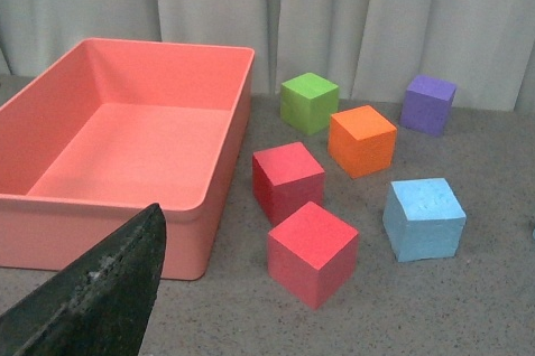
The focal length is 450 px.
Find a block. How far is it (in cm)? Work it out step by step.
Position in the image: (312, 250)
Opposite edges: (283, 287), (338, 218)
Size in the image = √((338 - 283)² + (287 - 218)²) = 88 px
Real size ≈ 8.1 cm
Depth = focal length × real size / size in the image = 450 × 8.1 / 88 = 41.4 cm
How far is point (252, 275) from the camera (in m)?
0.428
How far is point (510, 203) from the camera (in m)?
0.539
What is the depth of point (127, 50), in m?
0.629
